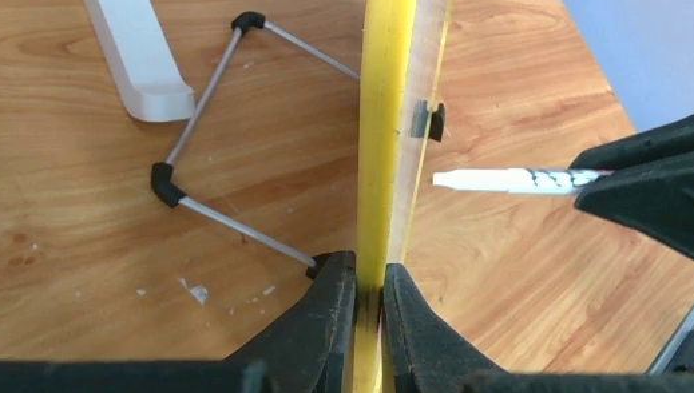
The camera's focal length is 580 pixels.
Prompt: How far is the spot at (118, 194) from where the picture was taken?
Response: Roughly 0.295 meters from the viewpoint.

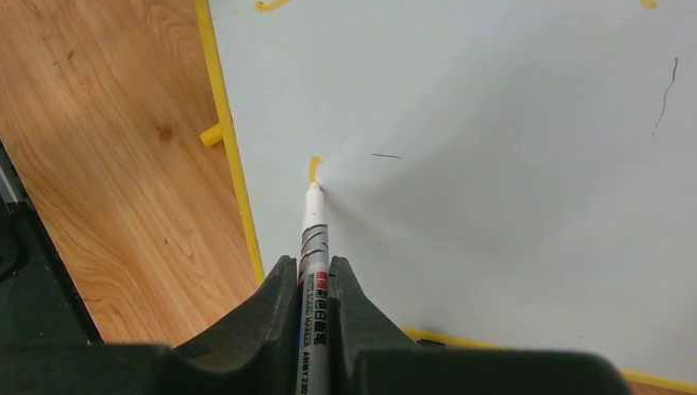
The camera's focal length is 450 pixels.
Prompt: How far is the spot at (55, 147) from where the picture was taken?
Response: Roughly 0.349 meters from the viewpoint.

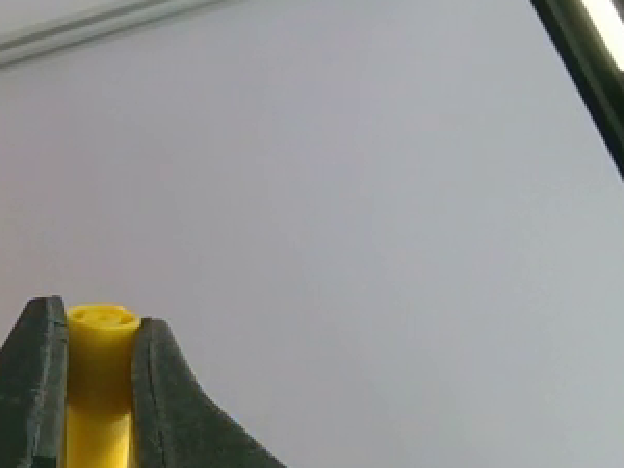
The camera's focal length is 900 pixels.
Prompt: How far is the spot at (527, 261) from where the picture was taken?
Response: Roughly 0.945 meters from the viewpoint.

